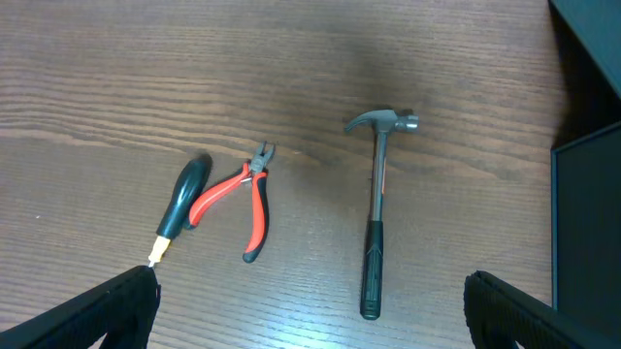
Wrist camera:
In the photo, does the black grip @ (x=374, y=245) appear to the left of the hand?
No
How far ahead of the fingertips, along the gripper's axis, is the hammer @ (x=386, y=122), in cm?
I'd say 21.1 centimetres.
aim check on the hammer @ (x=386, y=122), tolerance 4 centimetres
No
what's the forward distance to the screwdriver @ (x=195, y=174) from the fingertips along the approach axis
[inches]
About 7.4 inches, forward only.
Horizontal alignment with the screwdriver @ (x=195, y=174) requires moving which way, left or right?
Left, I think.
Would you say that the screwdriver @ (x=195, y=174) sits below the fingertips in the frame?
No.
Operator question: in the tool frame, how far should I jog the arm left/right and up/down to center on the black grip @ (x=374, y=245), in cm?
Go 5.3 centimetres right and 10.2 centimetres down.
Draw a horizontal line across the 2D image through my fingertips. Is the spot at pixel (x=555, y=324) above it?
No.
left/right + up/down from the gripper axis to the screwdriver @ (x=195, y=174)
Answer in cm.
Go 10.7 centimetres left and 5.4 centimetres down.
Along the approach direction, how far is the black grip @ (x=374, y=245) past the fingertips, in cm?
I'd say 14.6 centimetres.
